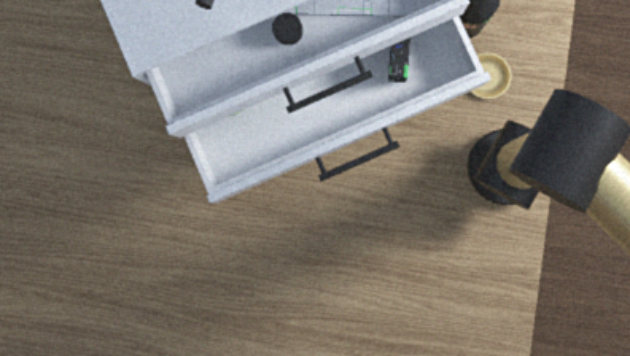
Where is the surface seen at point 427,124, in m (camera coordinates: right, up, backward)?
(0.205, 0.098, -1.634)

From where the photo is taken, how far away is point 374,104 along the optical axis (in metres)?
1.359

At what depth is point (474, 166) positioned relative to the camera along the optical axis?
1.594m

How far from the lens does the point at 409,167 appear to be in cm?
163.4

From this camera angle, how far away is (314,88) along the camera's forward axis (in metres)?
1.364

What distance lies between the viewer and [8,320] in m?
1.667

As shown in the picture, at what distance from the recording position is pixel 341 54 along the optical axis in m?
1.196

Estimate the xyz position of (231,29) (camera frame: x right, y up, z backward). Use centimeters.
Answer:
(-11.1, 19.9, -119.3)

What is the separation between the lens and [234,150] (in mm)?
1368

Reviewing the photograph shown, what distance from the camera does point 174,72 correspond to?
1284 millimetres

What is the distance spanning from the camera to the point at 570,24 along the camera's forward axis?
1623 millimetres
